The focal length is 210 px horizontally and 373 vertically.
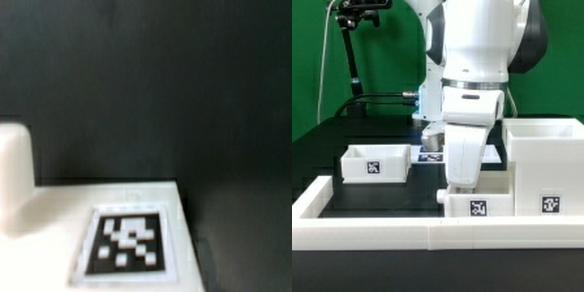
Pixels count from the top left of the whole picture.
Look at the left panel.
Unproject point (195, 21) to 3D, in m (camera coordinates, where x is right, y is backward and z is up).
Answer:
(0.017, -0.077, 0.026)

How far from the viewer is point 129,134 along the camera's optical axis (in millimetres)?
84

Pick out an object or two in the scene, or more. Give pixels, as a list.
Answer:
- white block (13, 176)

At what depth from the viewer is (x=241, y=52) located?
79 mm

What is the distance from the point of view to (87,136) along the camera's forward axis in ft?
0.277

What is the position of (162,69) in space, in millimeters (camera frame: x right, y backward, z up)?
(6, -80, 16)

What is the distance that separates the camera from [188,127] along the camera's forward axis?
3.28 inches

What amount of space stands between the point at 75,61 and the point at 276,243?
0.095 m

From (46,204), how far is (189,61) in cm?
6.4

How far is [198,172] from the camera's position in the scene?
0.086 m

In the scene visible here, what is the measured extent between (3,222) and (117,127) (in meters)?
0.044

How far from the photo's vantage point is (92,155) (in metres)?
0.086

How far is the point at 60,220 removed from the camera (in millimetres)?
74

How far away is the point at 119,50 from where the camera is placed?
0.079 m

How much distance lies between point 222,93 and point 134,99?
34mm
